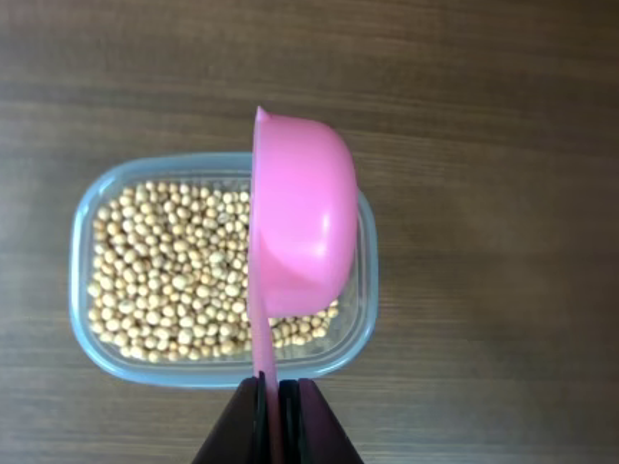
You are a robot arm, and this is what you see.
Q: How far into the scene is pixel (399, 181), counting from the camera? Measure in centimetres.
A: Approximately 34.2 cm.
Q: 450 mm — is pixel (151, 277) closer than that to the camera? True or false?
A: True.
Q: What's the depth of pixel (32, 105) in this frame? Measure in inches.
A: 11.7 in from the camera.
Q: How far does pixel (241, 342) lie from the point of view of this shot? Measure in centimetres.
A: Roughly 26.1 cm from the viewpoint.
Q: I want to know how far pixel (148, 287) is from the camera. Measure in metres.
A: Depth: 0.239 m.
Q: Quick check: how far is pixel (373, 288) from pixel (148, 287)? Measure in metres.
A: About 0.120 m apart.
